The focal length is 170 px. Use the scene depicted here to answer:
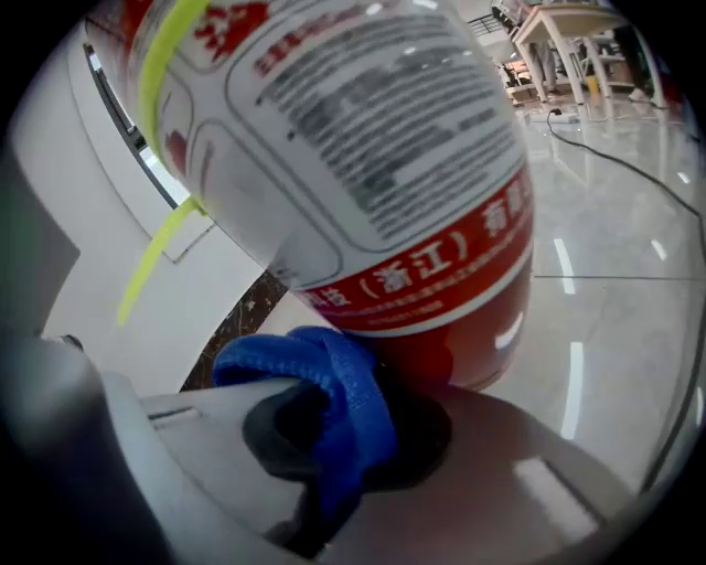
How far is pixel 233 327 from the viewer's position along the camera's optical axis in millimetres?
405

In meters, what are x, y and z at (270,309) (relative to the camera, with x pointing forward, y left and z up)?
(0.477, 0.260, -0.078)

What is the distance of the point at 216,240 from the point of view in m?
0.375

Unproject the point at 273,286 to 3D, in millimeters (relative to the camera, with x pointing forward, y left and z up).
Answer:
(484, 255, -7)

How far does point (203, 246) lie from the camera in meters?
0.352

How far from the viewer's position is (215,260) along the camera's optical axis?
1.234 ft

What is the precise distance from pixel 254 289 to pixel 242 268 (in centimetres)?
7.0

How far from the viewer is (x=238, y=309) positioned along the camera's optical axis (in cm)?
41.7

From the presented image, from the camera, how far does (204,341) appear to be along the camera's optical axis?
13.80 inches

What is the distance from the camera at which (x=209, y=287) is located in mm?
366

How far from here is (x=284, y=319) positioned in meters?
0.395

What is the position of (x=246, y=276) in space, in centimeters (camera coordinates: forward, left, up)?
(43.3, 31.5, 2.2)

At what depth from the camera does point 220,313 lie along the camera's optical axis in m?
0.383
